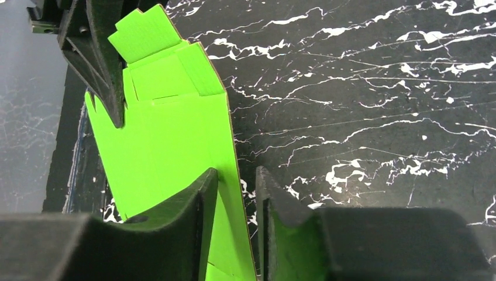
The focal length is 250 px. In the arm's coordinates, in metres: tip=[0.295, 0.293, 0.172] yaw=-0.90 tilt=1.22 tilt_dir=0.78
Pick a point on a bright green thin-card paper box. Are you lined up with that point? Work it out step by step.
Bright green thin-card paper box: pixel (172, 140)
Where the gripper would land if lowered straight down: (235, 173)
Offset right in the image ≈ -0.046 m
Offset up in the image ≈ 0.027 m
Image right, in the arm's axes = (cos(yaw), sin(yaw)) = (cos(-0.90), sin(-0.90)) = (0.622, -0.783)
Image up, in the arm's axes = (-sin(yaw), cos(yaw)) = (0.783, 0.622)
Move = offset right × image right + offset up × image up = -0.046 × (0.622, -0.783) + 0.027 × (0.783, 0.622) = (-0.007, 0.053) m
Goal = tip + move = (0.295, 0.293) + (-0.007, 0.053) = (0.288, 0.346) m
Distance to move = √((-0.007)² + 0.053²) = 0.053 m
Lined up (within 0.02 m)? 0.053 ≥ 0.02, so no
